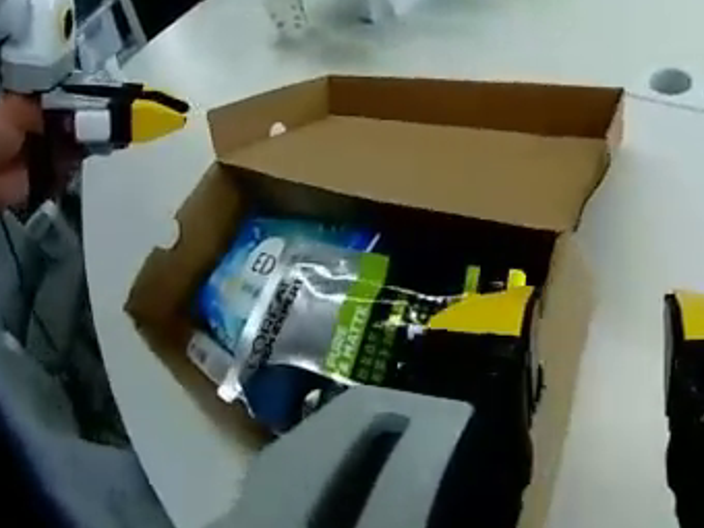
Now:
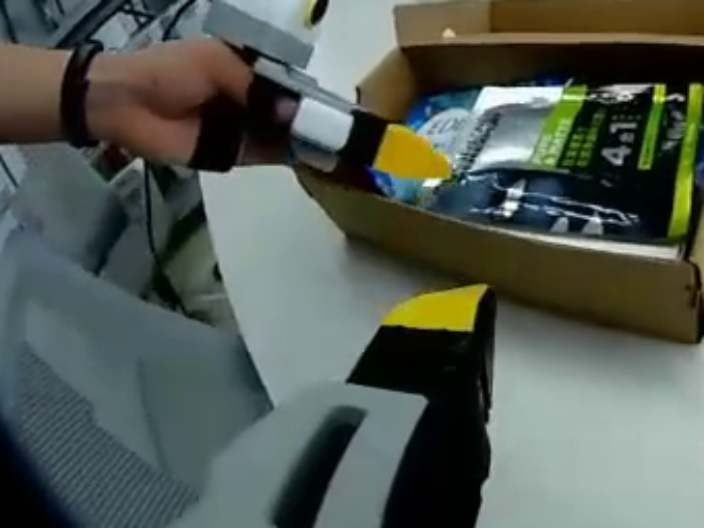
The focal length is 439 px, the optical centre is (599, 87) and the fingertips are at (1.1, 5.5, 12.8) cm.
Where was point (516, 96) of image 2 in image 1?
[324, 246]
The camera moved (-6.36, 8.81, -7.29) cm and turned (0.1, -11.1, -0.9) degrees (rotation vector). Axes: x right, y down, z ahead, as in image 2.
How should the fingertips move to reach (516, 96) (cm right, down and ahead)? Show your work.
Match in image 1: (324, 246)
Lens distortion: too large to triangulate
Depth by eye ≈ 30.4 cm
Right of the camera = (x - centre x) · depth / focal length = (516 - 599) · 30.4 / 439 = -5.7 cm
Down from the camera = (y - centre y) · depth / focal length = (96 - 87) · 30.4 / 439 = 0.6 cm
Offset = (right, down, depth) - fingertips = (-5.7, 0.6, 30.4) - (1.1, 5.5, 12.8) = (-6.8, -4.9, 17.6) cm
Between the fingers? no
